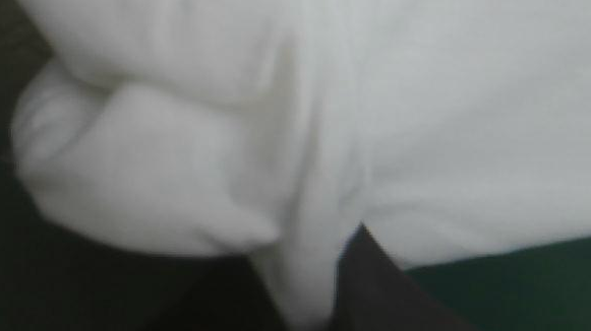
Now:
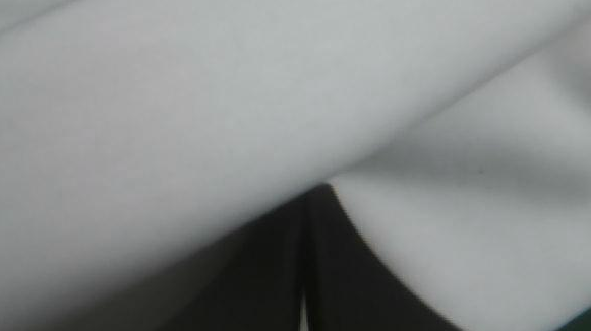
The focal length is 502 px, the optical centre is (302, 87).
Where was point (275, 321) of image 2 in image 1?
on the gripper
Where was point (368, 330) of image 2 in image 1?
on the gripper
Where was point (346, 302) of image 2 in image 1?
on the gripper
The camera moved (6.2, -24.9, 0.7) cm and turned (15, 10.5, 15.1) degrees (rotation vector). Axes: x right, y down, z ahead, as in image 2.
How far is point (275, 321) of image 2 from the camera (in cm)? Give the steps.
In image 1: it moves with the camera, so can't triangulate
Depth: about 6.5 cm
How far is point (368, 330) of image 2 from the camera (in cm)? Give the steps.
In image 1: it moves with the camera, so can't triangulate
Depth: about 6.3 cm
